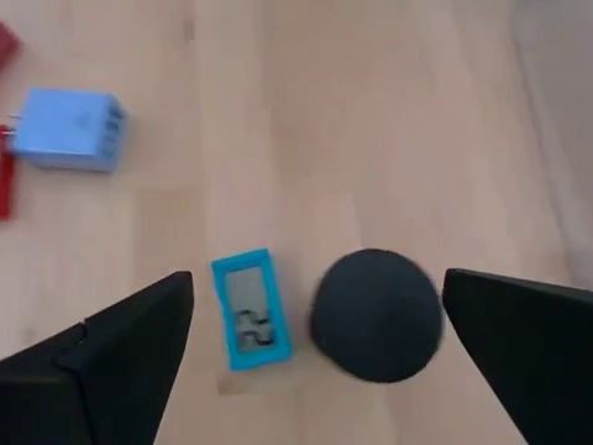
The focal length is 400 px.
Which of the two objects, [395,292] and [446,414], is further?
[446,414]

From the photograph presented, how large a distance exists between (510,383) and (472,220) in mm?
183

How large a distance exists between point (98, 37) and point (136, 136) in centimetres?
9.1

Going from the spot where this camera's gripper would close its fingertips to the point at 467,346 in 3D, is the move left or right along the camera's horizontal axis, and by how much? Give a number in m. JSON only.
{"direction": "right", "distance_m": 0.034}

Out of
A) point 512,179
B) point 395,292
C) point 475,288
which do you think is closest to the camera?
point 475,288

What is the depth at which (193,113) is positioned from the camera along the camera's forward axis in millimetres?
276

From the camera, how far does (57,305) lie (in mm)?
242

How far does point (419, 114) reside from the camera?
272 mm

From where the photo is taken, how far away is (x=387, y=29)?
0.291 m

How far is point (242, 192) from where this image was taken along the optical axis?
260 mm

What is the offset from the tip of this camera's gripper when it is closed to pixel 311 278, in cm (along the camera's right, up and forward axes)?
(0.1, -1.6, 13.5)

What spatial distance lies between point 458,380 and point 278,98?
8.22 inches

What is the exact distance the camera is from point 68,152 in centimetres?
24.1

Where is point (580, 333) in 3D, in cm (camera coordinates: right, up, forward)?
(4.7, -1.8, 6.7)

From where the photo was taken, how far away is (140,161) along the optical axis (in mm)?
267

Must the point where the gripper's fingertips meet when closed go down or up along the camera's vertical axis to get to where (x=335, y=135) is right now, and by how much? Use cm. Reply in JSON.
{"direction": "up", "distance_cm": 7.6}

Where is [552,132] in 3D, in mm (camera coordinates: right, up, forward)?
(169, 59, 267)

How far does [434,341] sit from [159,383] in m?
0.094

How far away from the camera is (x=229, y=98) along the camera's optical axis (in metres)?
0.278

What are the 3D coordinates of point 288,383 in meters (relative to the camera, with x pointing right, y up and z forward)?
(-0.005, -0.091, 0.228)

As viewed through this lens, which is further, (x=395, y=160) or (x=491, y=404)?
(x=395, y=160)

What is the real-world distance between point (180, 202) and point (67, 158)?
0.075 metres

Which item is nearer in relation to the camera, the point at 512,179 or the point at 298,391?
the point at 298,391

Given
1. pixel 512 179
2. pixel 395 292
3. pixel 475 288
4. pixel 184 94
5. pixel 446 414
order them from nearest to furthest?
pixel 475 288
pixel 395 292
pixel 446 414
pixel 512 179
pixel 184 94

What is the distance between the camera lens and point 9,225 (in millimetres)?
256

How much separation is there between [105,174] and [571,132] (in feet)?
1.016

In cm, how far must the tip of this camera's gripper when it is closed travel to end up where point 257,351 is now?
12.6
